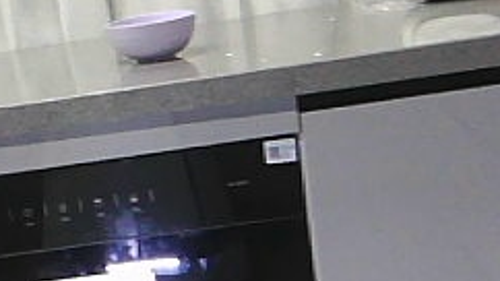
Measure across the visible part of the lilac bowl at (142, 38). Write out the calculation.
Actual size ≈ 11.1 cm
Edge pixels: (114, 43), (192, 31)
Size in the image = √((192 − 114)² + (43 − 31)²) = 79 px
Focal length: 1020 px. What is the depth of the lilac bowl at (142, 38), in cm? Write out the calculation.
Depth = focal length × actual size ÷ size in the image = 1020 × 11.1 ÷ 79 = 143.3 cm
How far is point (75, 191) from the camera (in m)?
1.333
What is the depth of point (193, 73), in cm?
131.9
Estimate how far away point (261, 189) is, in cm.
133.1
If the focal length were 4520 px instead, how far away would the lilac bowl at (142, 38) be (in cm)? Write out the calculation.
Depth = focal length × actual size ÷ size in the image = 4520 × 11.1 ÷ 79 = 635.1 cm
